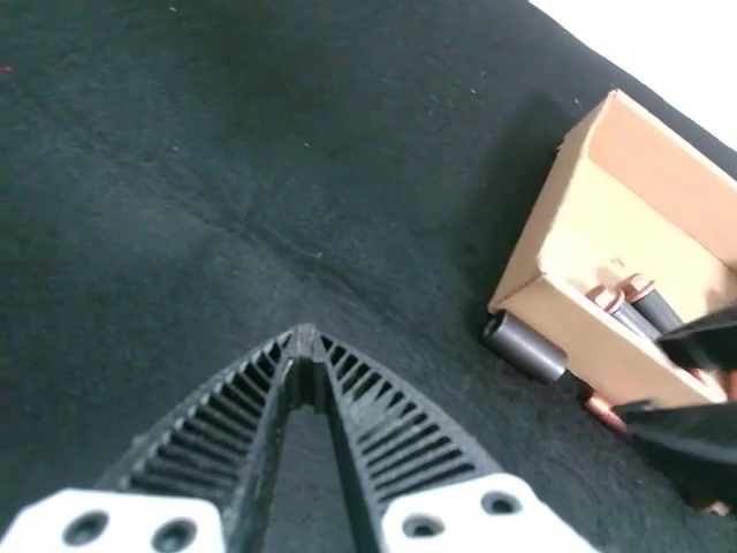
I need to know if the box near (599, 207) is closer than 0.23 m to the camera. Answer: no
Is it the case that point (445, 474) is closer to the camera than point (593, 216)? Answer: yes
How distant is point (9, 349) from the box near (599, 207)? Answer: 0.288 m
Depth estimate for point (358, 335), please. Answer: 0.212 m
Tell me the distance from the viewpoint to point (662, 372). Answer: 0.207 m
Who's closer to the camera, point (699, 74) or point (165, 300)? Answer: point (165, 300)
How distant is point (593, 216) from point (699, 74)? Answer: 0.187 m
What's the distance from my viewpoint to point (9, 349)? Answer: 0.181 m
